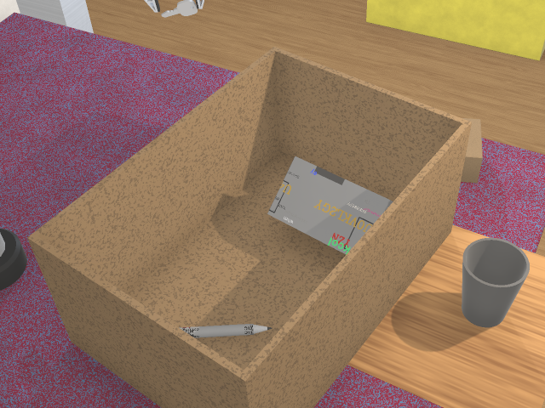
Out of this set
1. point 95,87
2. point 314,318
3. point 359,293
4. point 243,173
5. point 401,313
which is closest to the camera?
point 314,318

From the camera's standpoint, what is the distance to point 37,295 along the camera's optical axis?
0.849 m

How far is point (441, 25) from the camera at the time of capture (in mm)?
2699

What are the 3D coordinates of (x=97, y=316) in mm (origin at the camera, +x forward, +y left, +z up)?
(691, 165, -106)

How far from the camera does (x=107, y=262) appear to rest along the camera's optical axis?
0.783 meters

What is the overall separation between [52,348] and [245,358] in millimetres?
212

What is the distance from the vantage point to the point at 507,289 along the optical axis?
72.7cm

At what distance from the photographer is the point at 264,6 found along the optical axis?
2966 millimetres

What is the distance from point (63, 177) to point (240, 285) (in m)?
0.316

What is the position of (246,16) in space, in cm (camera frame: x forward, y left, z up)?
(291.7, 10.3, 74.7)

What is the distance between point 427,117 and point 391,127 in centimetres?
5.4

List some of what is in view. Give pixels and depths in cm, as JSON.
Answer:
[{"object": "marker", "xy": [224, 330], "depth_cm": 78.5}, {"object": "cup", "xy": [494, 269], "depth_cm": 79.1}]

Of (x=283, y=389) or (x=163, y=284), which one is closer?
(x=283, y=389)

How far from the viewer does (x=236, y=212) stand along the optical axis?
923 millimetres

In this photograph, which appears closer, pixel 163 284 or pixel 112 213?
pixel 112 213

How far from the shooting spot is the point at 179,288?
0.842 m

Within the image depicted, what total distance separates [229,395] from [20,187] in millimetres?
517

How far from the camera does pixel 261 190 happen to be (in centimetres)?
95.0
